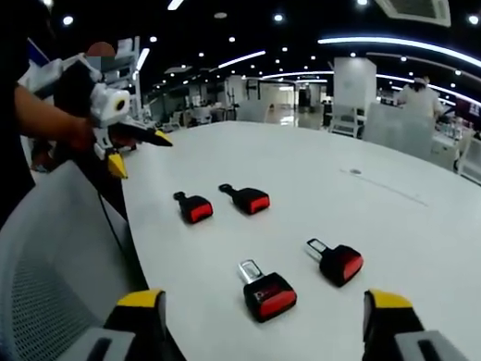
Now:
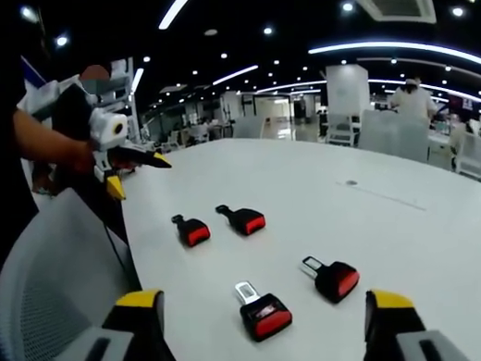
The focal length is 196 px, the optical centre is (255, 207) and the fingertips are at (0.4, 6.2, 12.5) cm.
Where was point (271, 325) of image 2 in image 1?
[275, 305]
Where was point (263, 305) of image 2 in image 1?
[267, 285]
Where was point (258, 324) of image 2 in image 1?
[262, 304]
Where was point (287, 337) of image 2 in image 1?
[291, 318]
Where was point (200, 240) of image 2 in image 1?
[202, 217]
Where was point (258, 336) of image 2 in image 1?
[261, 317]
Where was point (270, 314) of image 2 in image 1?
[275, 294]
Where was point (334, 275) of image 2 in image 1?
[339, 258]
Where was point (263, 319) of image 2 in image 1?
[267, 299]
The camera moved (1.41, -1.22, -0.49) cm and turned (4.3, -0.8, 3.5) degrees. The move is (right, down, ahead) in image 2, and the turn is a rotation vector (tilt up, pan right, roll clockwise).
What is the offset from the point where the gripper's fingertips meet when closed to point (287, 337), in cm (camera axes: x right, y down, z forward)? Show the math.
Same point in image 1: (291, 318)
Lens distortion: large, but it has little effect on this depth
With the camera's turn undone = (291, 318) rotated by (-4.3, 0.8, -3.5) degrees = (303, 336)
Parallax in x = 303 - 287 = 16 px
Pixels from centre = 303 - 255 = 48 px
Depth = (focal length × move right - pixels from centre × move ahead) / parallax = (196 × 1.41 - 48 × (-0.49)) / 16 = (276.36 - (-23.52)) / 16 = 299.88 / 16 = 18.7 cm
Right of the camera ≈ 3.6 cm
Down from the camera ≈ 14.9 cm
From the fingertips = (right, down, depth) - fingertips = (3.6, 14.9, 18.7) - (0.4, 6.2, 12.5) = (3.2, 8.7, 6.2) cm
If I closed now, would that point be between the fingertips? no
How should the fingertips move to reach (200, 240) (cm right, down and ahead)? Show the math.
Same point in image 1: (202, 217)
Lens distortion: small
With the camera's turn undone = (202, 217) rotated by (-4.3, 0.8, -3.5) degrees = (206, 235)
Parallax in x = 206 - 200 = 6 px, too small to triangulate
Depth ≈ 36.5 cm
Right of the camera ≈ -10.8 cm
Down from the camera ≈ 6.4 cm
From the fingertips = (right, down, depth) - fingertips = (-10.8, 6.4, 36.5) - (0.4, 6.2, 12.5) = (-11.2, 0.2, 24.0) cm
If I closed now, would that point be between the fingertips? no
